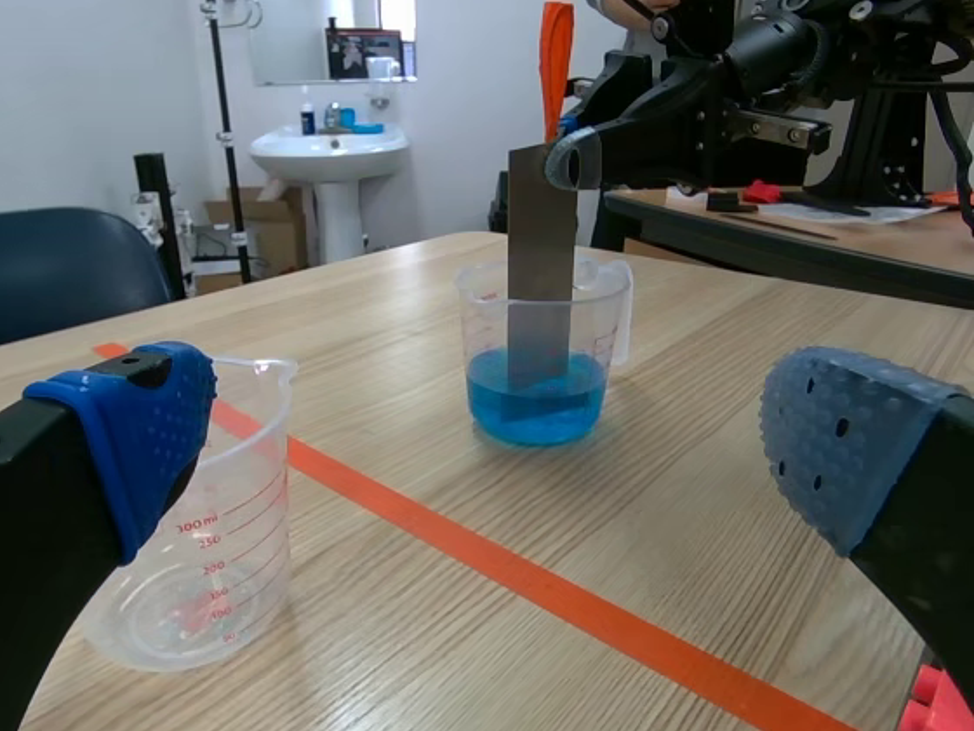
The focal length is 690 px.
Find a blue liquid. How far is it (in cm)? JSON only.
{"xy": [553, 411], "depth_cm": 36.4}
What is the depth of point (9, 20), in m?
1.76
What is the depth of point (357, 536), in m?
0.30
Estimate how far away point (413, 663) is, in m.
0.23
